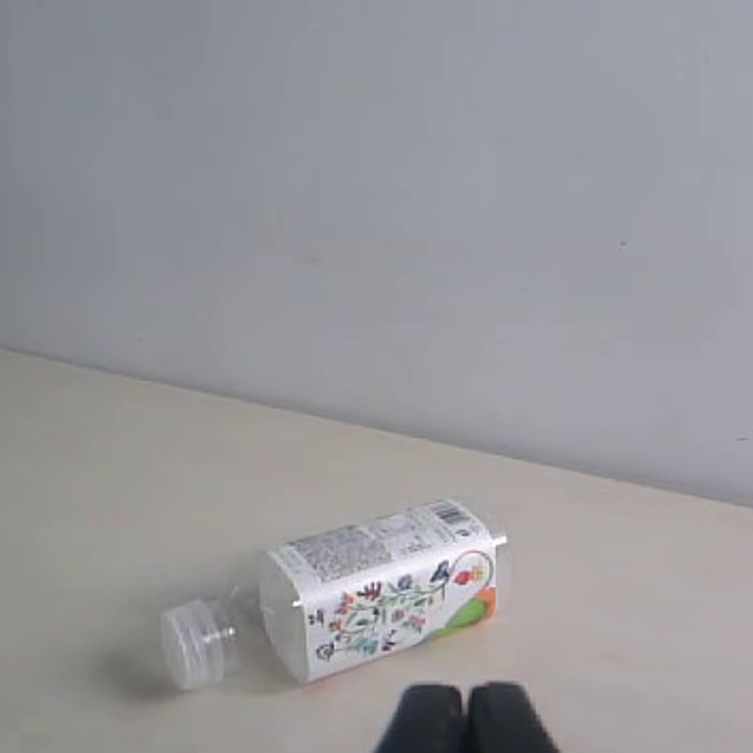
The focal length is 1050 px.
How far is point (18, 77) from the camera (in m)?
0.824
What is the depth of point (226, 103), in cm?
75.5
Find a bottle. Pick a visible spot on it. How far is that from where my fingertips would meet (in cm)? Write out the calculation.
Where the fingertips would meet: pixel (453, 747), depth ≈ 12.0 cm
Bottle: pixel (356, 594), depth ≈ 51.7 cm
Ahead = object depth - fingertip depth = 51.7 - 12.0 = 39.7 cm
Right of the fingertips ≈ -5.0 cm
Down from the fingertips ≈ 3.0 cm
Distance = sqrt(ahead^2 + right^2 + down^2) = sqrt(39.7^2 + (-5.0)^2 + 3.0^2) = 40.1 cm
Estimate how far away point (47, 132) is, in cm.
83.5
